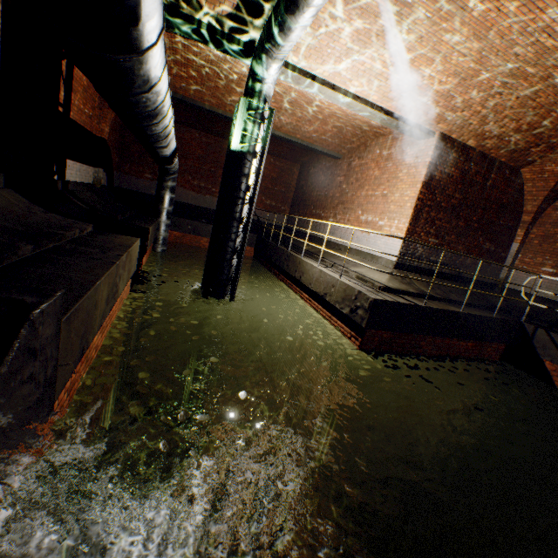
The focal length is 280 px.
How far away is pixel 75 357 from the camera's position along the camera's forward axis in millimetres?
2512

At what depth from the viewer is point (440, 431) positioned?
788 cm

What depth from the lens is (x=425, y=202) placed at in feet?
27.2

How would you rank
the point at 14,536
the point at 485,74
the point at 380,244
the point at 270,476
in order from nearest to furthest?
the point at 14,536 < the point at 485,74 < the point at 270,476 < the point at 380,244

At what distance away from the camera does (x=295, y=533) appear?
5.55 m

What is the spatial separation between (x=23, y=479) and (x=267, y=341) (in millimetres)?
9435

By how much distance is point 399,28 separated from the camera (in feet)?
16.1

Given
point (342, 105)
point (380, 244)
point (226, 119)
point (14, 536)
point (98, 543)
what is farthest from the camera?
point (226, 119)

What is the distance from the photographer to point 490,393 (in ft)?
26.4

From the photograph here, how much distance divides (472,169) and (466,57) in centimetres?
416

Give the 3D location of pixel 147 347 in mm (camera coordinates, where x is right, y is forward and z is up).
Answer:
(-4824, 10258, -2516)

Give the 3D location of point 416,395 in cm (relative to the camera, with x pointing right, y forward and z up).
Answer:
(350, 711, -297)

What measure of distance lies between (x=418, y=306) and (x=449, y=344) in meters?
1.76

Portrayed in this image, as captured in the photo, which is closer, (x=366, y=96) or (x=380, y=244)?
(x=366, y=96)

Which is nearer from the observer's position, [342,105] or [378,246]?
[342,105]

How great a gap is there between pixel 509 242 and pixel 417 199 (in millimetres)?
4619

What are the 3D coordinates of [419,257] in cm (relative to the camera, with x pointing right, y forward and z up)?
(444, 880, 67)

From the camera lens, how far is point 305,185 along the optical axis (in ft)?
51.5

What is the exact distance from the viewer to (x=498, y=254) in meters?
9.89

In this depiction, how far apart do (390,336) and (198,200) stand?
42.6ft

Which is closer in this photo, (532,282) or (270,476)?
(270,476)

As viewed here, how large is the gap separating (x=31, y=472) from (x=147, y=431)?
560 cm

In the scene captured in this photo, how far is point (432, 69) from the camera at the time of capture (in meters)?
5.72
